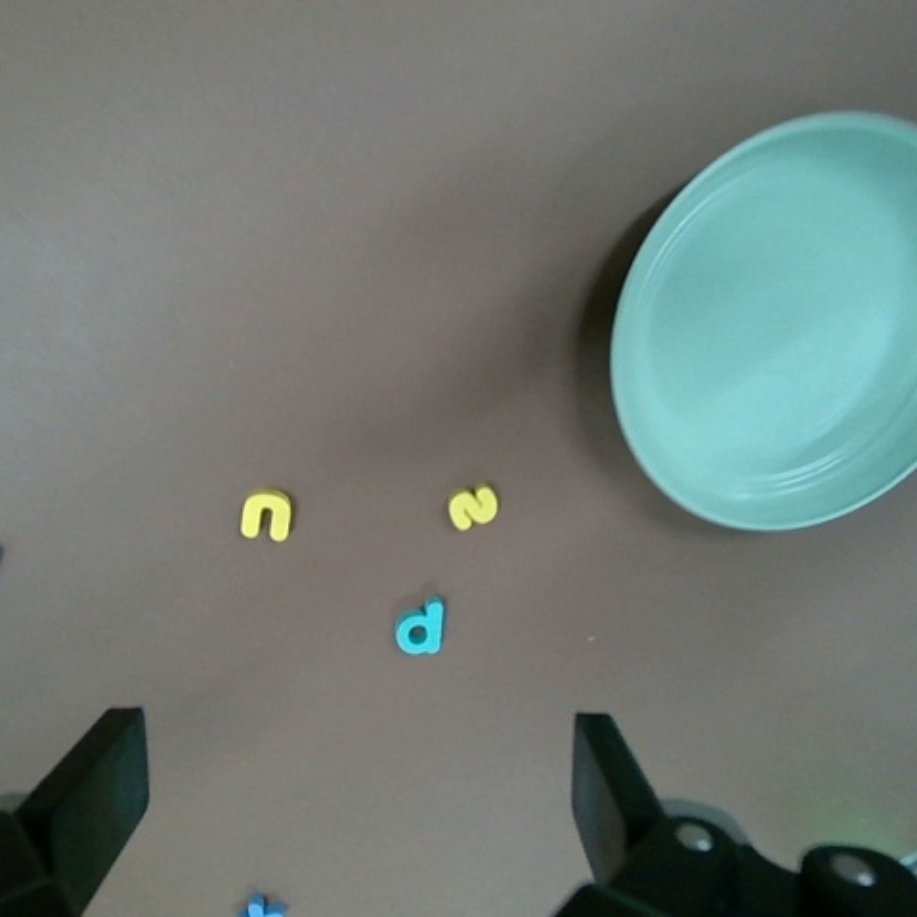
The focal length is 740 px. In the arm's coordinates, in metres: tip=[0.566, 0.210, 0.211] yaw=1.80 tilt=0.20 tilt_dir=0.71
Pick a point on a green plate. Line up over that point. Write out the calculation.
Green plate: at (807, 319)
Spot straight below the gripper: (348, 455)
Offset right in the image ≈ 0.234 m
Offset up in the image ≈ 0.065 m
Image right, in the arm's axes = (cos(yaw), sin(yaw)) = (cos(1.80), sin(1.80)) = (-0.227, 0.974)
Image up, in the arm's axes = (-sin(yaw), cos(yaw)) = (-0.974, -0.227)
Move = offset right · image right + offset up · image up = 0.234 · (-0.227, 0.974) + 0.065 · (-0.974, -0.227) = (-0.116, 0.213) m
Goal = tip + move = (0.566, 0.210) + (-0.116, 0.213) = (0.450, 0.423) m
Distance to move = √((-0.116)² + 0.213²) = 0.243 m
Already lined up (within 0.02 m)? 0.243 ≥ 0.02, so no
